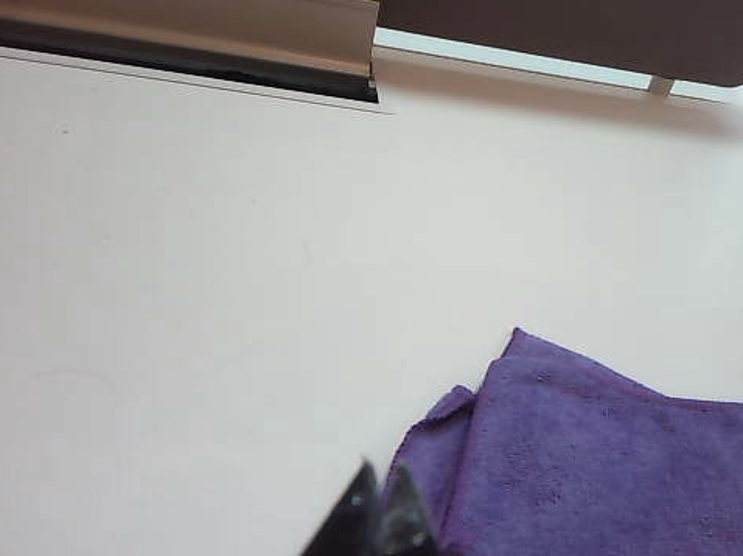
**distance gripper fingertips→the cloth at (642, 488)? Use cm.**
~20.9 centimeters

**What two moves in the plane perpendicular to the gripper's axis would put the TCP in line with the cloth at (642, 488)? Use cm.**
right by 8.2 centimeters / down by 14.7 centimeters

